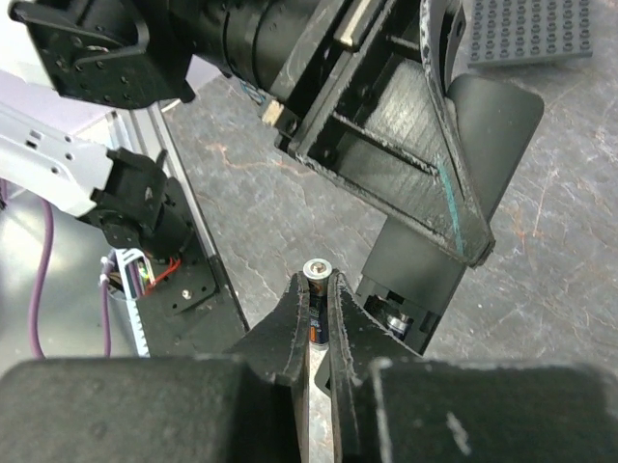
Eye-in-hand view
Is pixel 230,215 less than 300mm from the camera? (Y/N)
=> N
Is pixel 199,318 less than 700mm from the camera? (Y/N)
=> Y
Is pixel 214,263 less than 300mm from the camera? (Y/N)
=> N
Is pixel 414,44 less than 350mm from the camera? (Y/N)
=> Y
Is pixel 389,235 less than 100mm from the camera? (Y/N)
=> N
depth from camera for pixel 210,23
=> 21.4cm
